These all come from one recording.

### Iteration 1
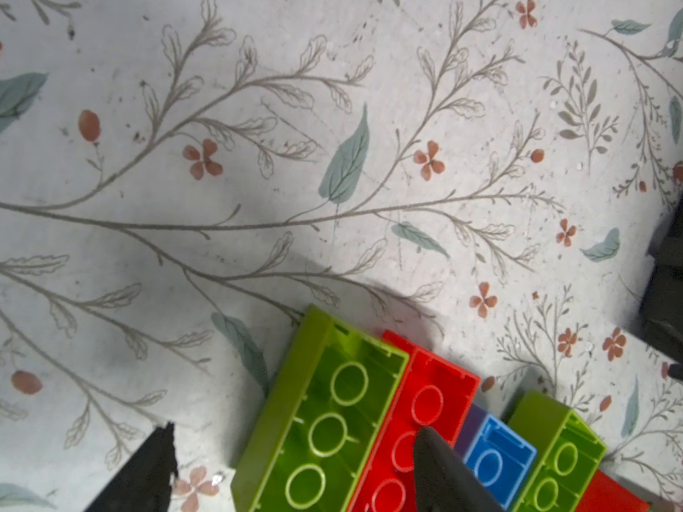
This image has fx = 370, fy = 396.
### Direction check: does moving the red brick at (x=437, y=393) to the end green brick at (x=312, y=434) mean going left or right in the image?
Left.


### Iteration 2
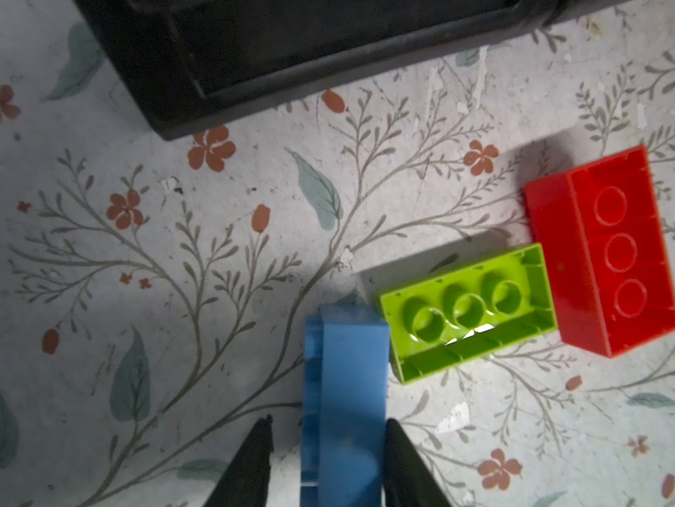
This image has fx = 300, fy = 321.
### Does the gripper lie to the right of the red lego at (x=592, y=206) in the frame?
No.

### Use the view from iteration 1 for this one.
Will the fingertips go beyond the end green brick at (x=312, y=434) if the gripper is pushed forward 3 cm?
Yes.

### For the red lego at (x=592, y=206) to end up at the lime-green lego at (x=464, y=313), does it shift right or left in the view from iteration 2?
Left.

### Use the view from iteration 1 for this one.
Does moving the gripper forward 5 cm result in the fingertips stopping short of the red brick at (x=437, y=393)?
No.

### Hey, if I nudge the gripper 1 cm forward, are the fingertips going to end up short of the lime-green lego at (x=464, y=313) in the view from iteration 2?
Yes.

